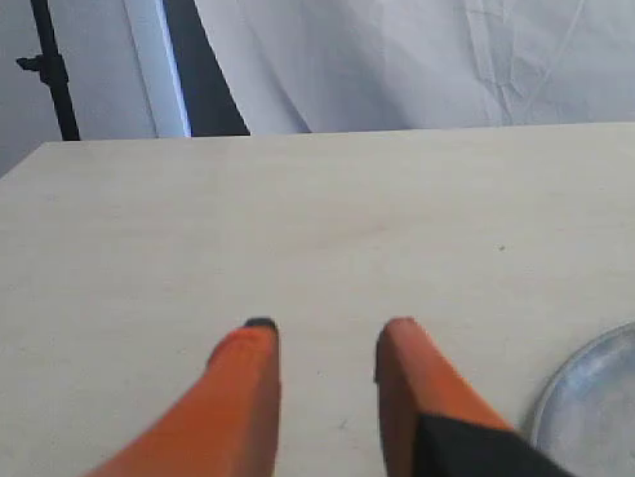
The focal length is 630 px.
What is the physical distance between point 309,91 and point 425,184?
0.334 meters

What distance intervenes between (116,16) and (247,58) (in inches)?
14.03

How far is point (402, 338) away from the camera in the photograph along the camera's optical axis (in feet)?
0.352

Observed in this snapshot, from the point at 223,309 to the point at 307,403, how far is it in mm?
106

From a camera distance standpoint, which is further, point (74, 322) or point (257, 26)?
point (257, 26)

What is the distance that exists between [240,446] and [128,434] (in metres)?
0.291

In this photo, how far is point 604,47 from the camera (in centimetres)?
71.8

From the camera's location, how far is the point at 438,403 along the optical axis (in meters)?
0.087

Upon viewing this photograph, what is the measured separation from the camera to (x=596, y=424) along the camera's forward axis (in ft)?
1.046

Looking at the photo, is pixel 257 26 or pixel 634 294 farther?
pixel 257 26

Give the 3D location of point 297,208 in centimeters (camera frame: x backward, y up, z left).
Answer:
(-54.1, 2.5, 1.7)

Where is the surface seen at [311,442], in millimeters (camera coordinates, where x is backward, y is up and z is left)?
(-329, -102, 3)

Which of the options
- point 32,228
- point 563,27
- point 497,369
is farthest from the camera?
point 563,27

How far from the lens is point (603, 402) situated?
0.329 m

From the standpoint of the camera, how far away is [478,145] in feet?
2.027

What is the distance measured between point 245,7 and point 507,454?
2.644 ft

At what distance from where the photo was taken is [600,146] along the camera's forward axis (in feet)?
1.938

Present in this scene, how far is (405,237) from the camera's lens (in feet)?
1.592

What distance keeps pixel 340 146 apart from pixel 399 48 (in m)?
0.188

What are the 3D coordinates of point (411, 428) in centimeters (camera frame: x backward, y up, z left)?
(-9.1, -2.6, -1.3)

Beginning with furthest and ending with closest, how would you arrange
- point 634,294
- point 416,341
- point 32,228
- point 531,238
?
point 32,228 → point 531,238 → point 634,294 → point 416,341

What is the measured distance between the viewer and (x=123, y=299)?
45.0cm

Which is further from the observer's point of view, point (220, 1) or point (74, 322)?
point (220, 1)
